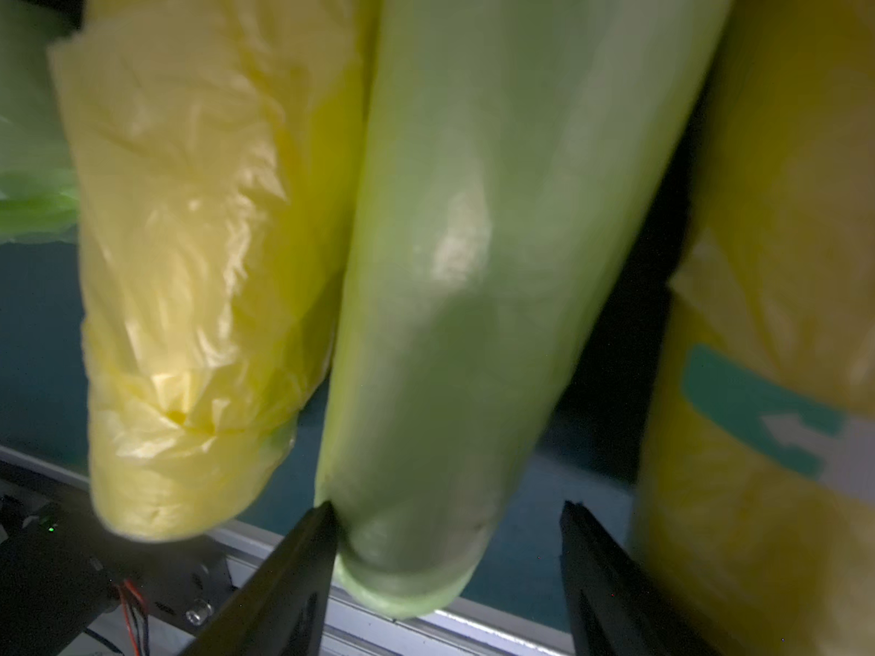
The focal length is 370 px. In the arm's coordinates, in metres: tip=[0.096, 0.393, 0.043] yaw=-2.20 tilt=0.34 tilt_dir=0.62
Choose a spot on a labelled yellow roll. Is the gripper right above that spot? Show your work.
Labelled yellow roll: at (213, 94)
Going straight down, the gripper lands at: (441, 531)
Gap right in the picture ≈ -0.032 m
Gap up in the picture ≈ 0.092 m
Picture right, in the arm's axes = (cos(yaw), sin(yaw)) = (cos(-2.20), sin(-2.20)) = (-0.589, -0.808)
Picture up, in the arm's axes = (-sin(yaw), cos(yaw)) = (0.808, -0.589)
Move = gap right × picture right + gap up × picture up = -0.032 × (-0.589, -0.808) + 0.092 × (0.808, -0.589) = (0.093, -0.028) m
Target = tip + move = (0.096, 0.393) + (0.093, -0.028) = (0.189, 0.365) m
Length of the move = √(0.093² + (-0.028)²) = 0.097 m
Lined up (within 0.02 m)? 0.097 ≥ 0.02, so no
